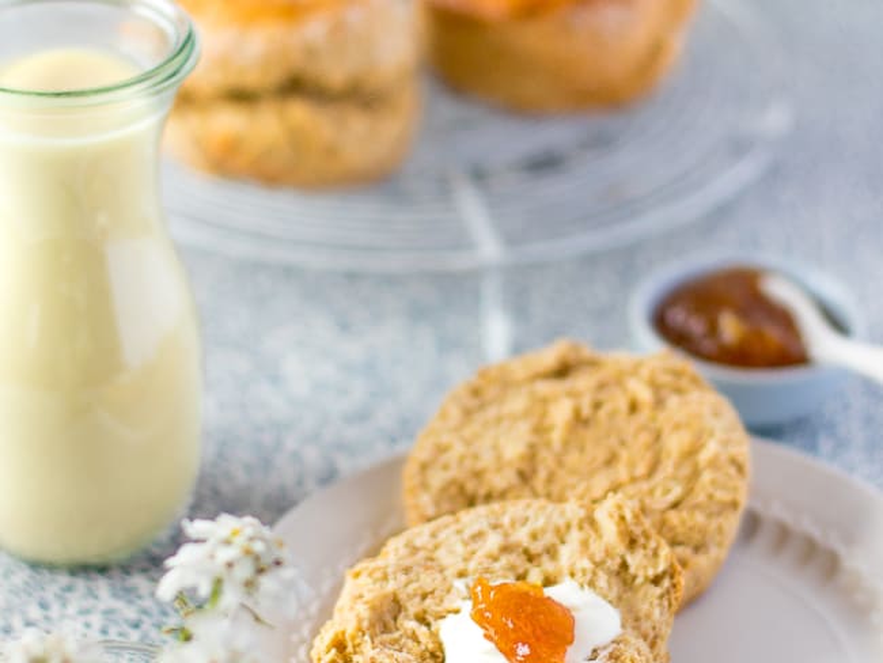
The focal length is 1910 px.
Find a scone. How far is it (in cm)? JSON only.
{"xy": [591, 447], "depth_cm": 42.1}
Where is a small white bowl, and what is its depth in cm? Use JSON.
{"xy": [751, 383], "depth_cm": 46.1}
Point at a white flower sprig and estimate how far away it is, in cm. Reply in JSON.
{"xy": [228, 567], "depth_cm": 33.8}
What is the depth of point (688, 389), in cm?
43.4
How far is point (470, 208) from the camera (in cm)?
54.5
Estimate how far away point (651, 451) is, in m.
0.42
